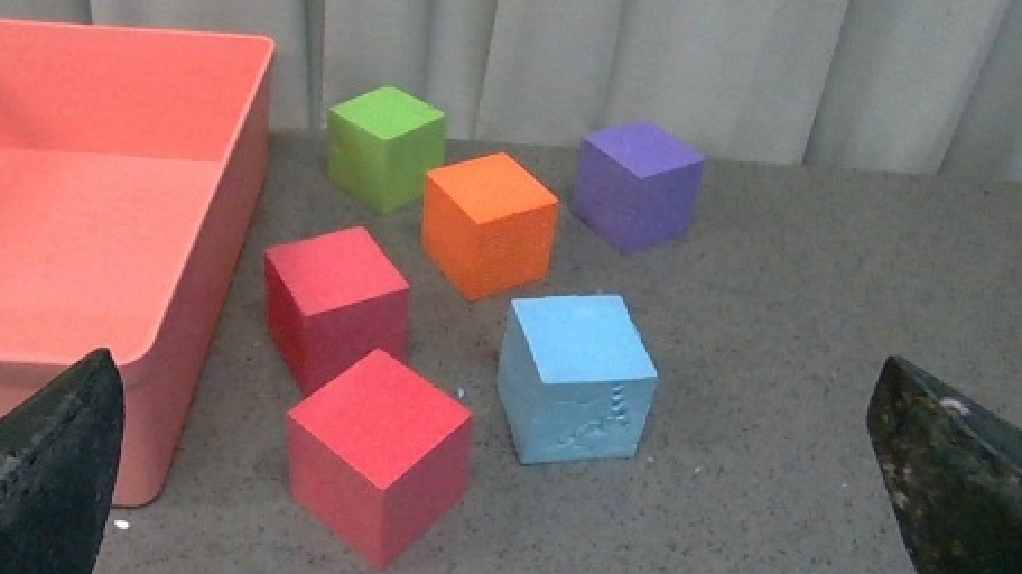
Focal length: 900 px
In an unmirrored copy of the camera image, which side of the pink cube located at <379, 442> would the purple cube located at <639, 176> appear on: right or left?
right
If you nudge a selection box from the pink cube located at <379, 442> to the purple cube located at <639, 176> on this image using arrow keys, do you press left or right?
right
